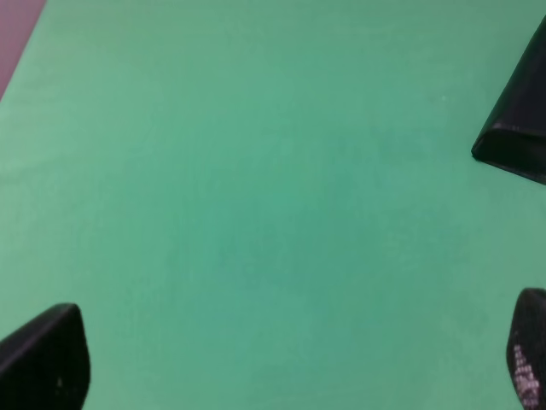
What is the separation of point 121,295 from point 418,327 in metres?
0.210

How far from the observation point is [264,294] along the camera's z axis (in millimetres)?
372

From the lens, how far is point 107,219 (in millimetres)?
401

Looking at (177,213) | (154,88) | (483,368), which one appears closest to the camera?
(483,368)

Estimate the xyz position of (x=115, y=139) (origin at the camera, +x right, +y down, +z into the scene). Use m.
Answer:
(-0.137, -0.058, 0.441)

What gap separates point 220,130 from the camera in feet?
1.471

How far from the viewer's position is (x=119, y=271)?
0.380 metres

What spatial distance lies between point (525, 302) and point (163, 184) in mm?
339

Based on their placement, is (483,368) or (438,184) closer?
(483,368)

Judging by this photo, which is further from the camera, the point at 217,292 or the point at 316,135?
the point at 316,135

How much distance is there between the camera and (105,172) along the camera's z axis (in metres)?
0.423

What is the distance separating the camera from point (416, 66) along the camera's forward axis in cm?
49.4

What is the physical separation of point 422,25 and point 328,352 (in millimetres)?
348

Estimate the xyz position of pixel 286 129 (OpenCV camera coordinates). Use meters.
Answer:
(0.008, -0.069, 0.451)

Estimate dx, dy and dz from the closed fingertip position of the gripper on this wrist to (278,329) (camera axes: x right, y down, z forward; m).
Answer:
(-0.002, 0.054, 0.235)

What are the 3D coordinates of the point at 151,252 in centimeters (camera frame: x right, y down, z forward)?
(-9.4, 3.3, 38.7)

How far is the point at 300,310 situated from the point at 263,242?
0.198 feet

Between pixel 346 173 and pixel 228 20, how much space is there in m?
0.214

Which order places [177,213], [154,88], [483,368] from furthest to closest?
[154,88] > [177,213] > [483,368]

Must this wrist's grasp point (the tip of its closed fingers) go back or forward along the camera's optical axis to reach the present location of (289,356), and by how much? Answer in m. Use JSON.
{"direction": "forward", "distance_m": 0.226}

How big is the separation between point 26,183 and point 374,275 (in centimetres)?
28.3

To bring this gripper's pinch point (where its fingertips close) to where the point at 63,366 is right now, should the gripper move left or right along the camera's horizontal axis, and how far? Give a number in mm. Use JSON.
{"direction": "left", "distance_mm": 49}

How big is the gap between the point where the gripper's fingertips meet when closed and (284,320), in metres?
0.244

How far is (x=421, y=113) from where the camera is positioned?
1.521 ft

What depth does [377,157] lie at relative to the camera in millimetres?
437

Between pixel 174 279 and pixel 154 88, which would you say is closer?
pixel 174 279

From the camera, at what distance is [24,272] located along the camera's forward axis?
37.7cm
